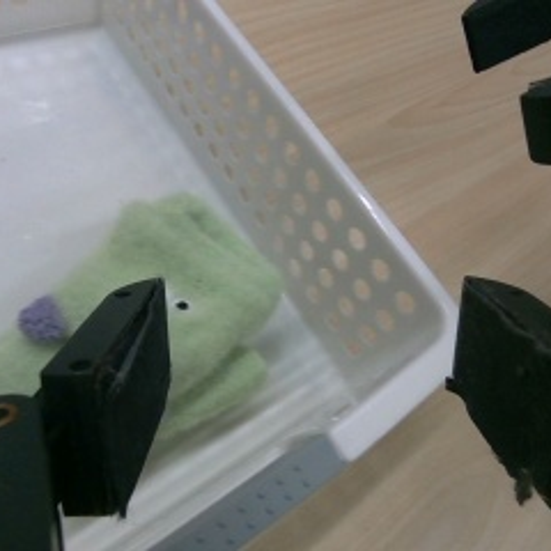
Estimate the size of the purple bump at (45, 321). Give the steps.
True size ≈ 1.3 cm
Edges: (24, 333), (61, 314)
Apparent size = √((61 − 24)² + (333 − 314)²) = 42 px
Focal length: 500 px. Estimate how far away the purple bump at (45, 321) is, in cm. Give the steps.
Depth = focal length × true size ÷ apparent size = 500 × 1.3 ÷ 42 = 15.5 cm
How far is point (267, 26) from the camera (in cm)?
34.2
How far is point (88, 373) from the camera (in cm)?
6.8
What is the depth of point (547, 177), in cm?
34.3
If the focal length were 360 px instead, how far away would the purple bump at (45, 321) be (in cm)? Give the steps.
Depth = focal length × true size ÷ apparent size = 360 × 1.3 ÷ 42 = 11.1 cm
